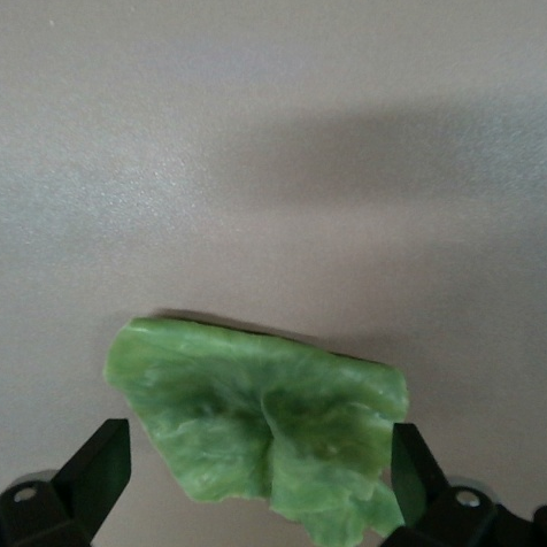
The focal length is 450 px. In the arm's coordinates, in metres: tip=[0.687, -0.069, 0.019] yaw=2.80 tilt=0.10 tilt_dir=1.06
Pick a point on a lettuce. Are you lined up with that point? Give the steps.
Lettuce: pixel (264, 415)
Spot straight below the gripper: (264, 424)
Offset right in the picture ≈ 0.000 m
Offset up in the picture ≈ 0.003 m
Picture right, in the arm's axes = (cos(yaw), sin(yaw)) = (cos(2.80), sin(2.80)) = (-0.942, 0.335)
Picture up, in the arm's axes = (-sin(yaw), cos(yaw)) = (-0.335, -0.942)
Move = offset right × picture right + offset up × picture up = 0.000 × (-0.942, 0.335) + 0.003 × (-0.335, -0.942) = (-0.001, -0.003) m
Goal = tip + move = (0.687, -0.069) + (-0.001, -0.003) = (0.686, -0.072) m
Length of the move = √((-0.001)² + (-0.003)²) = 0.003 m
Lined up (within 0.02 m)? 0.003 < 0.02, so yes
